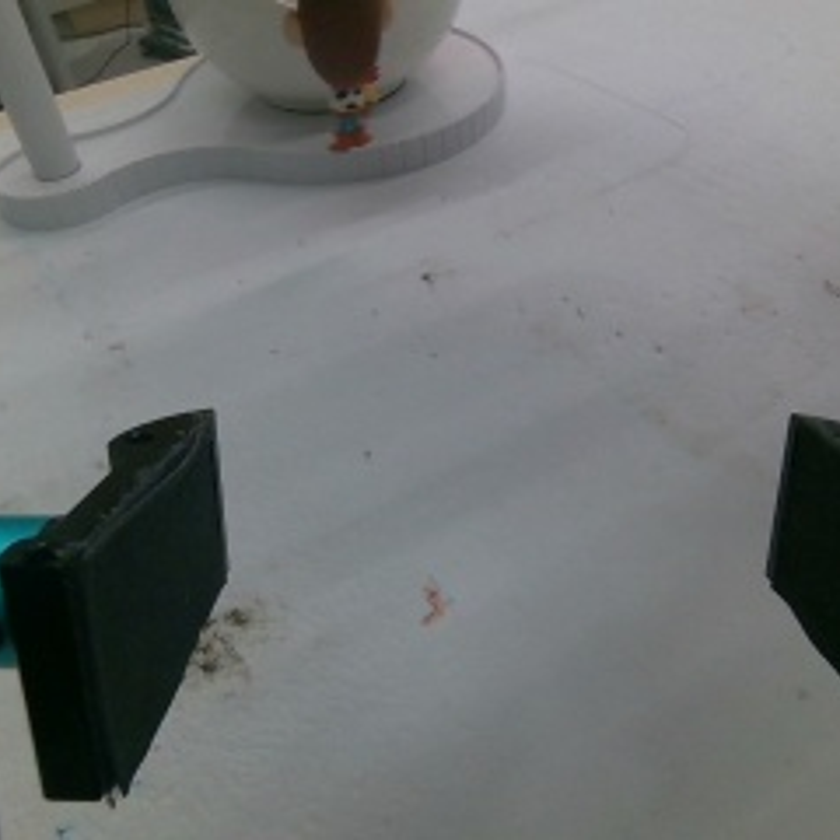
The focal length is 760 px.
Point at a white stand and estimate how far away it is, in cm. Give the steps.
Position in the image: (208, 134)
Edge pixels: (1, 164), (503, 86)
Span in pixels = √((503 − 1)² + (164 − 86)²) = 508 px
Real span ≈ 23.8 cm
Distance = focal length × real span ÷ span in pixels = 760 × 23.8 ÷ 508 = 35.6 cm
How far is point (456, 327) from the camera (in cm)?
26.7
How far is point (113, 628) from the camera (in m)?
0.070
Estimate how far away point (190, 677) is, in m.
0.181
